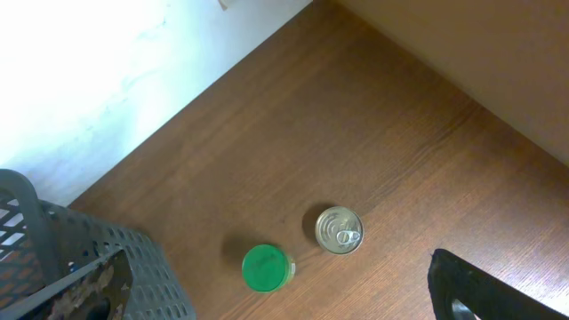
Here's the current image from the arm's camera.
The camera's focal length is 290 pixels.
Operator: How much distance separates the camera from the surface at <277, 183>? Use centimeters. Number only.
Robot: 53.7
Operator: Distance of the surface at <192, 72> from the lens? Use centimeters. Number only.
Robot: 58.6
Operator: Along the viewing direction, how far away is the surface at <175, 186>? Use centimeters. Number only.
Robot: 58.0
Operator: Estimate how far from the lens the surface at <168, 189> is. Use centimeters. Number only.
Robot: 58.2
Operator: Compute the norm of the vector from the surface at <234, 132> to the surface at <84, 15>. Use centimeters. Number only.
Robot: 30.0
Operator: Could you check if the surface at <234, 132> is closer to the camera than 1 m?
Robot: yes
